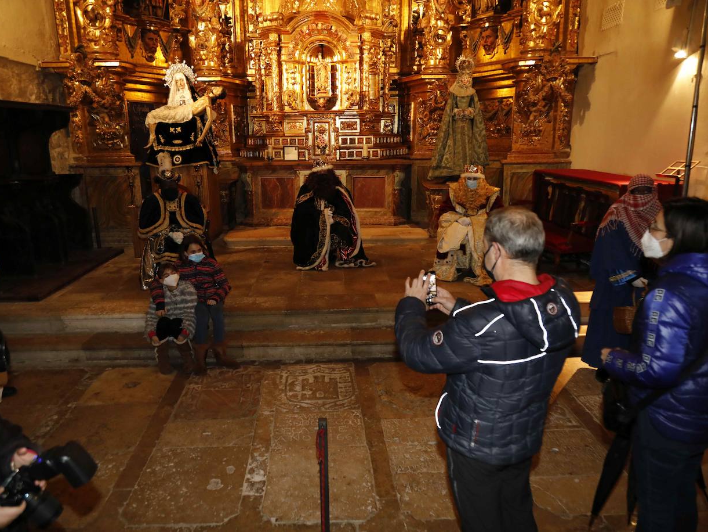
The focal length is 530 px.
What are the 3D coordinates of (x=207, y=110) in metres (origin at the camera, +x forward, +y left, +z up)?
(7.73, 2.18, 2.31)

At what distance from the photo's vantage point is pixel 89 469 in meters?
1.74

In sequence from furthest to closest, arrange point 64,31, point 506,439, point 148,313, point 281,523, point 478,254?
point 64,31 → point 478,254 → point 148,313 → point 281,523 → point 506,439

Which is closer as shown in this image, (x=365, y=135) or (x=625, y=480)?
(x=625, y=480)

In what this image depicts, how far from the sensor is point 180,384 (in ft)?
16.4

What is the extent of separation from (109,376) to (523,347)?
4.51 meters

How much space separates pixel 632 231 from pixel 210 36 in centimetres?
915

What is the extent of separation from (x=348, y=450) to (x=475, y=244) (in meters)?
4.04

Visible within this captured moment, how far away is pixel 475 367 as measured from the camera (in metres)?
2.09

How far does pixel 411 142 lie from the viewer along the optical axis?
11.4m

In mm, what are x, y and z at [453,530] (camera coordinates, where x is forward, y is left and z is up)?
(3158, -590, -1576)

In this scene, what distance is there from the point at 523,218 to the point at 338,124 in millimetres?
9802

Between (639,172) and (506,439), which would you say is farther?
(639,172)

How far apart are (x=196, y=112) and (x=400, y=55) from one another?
572 centimetres

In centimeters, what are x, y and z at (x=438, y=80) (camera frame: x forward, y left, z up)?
(1075, -172, 377)

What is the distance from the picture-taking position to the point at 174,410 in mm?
4521

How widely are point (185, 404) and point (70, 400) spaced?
111cm

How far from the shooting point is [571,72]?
948 centimetres

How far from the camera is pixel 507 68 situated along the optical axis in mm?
10156

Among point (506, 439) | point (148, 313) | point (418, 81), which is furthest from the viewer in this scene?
point (418, 81)

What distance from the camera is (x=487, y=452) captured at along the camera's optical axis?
2.16 metres

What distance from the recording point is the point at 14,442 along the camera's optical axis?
2.03 m
